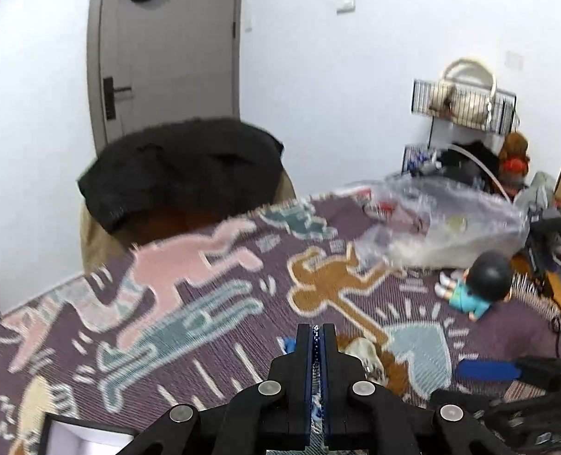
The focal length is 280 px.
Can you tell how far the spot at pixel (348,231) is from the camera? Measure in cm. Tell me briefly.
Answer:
Relative to the camera, the spot at pixel (348,231) sits at a depth of 48.5 cm.
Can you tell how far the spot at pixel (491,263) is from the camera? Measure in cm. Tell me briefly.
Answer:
Relative to the camera, the spot at pixel (491,263) sits at a depth of 26.7 cm.
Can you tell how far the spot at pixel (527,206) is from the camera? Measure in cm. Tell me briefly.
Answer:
Relative to the camera, the spot at pixel (527,206) sits at a depth of 37.2 cm.
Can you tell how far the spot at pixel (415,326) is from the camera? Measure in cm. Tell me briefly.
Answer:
Relative to the camera, the spot at pixel (415,326) sits at a depth of 29.5 cm.
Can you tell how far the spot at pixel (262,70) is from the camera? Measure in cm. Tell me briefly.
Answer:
Relative to the camera, the spot at pixel (262,70) sits at a depth of 136.8 cm.
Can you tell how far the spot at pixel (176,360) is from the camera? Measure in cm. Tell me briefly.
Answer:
Relative to the camera, the spot at pixel (176,360) sits at a depth of 26.8 cm.
